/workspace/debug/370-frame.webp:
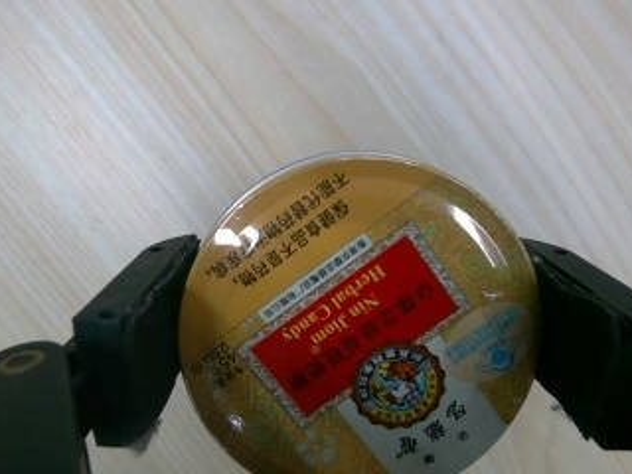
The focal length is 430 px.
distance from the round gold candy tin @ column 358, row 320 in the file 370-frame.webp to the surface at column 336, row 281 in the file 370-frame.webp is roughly 0.8cm
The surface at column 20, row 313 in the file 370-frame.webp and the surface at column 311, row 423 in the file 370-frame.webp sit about 11.7cm from each other.
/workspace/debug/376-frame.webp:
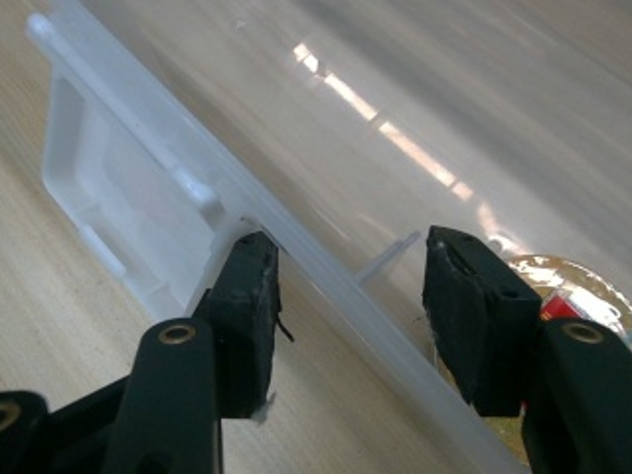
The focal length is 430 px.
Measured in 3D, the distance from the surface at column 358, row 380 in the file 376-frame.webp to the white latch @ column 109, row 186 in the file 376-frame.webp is 11.1cm.
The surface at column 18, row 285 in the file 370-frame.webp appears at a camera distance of 13.9cm.
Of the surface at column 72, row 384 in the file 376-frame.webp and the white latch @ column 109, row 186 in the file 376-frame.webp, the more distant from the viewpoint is the surface at column 72, row 384 in the file 376-frame.webp.
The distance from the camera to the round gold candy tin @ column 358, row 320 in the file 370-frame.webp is 7.1cm.
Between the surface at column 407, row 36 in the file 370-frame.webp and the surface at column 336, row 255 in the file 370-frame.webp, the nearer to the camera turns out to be the surface at column 336, row 255 in the file 370-frame.webp.
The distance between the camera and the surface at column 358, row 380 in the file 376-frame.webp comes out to 16.5cm.
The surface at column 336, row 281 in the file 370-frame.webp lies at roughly 7.1cm from the camera.
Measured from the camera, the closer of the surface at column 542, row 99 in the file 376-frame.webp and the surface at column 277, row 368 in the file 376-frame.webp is the surface at column 277, row 368 in the file 376-frame.webp.
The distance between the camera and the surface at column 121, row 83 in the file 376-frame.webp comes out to 8.3cm.
